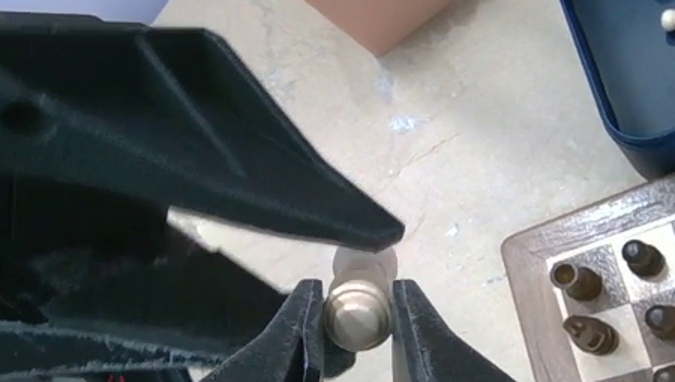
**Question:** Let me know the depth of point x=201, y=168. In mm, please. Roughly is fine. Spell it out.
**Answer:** One hundred forty-one millimetres.

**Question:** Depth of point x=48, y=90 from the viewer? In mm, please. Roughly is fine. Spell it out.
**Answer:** One hundred thirty-three millimetres.

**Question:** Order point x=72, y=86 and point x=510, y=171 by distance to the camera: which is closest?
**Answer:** Point x=72, y=86.

